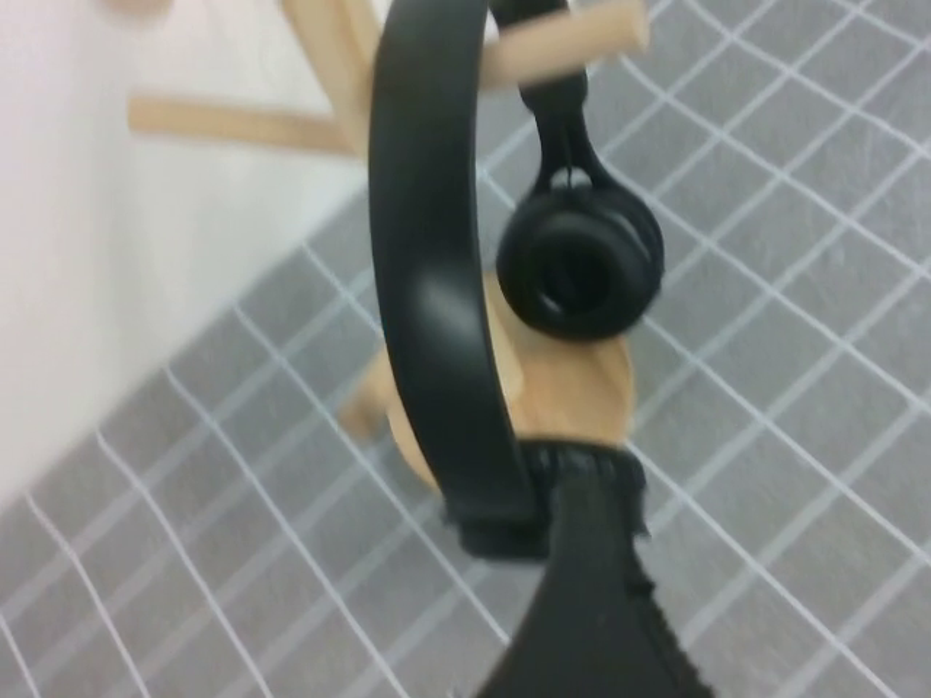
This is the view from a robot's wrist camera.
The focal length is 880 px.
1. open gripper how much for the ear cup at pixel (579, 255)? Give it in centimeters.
roughly 6.6 centimeters
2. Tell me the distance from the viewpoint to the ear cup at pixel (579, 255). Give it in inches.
roughly 13.3 inches
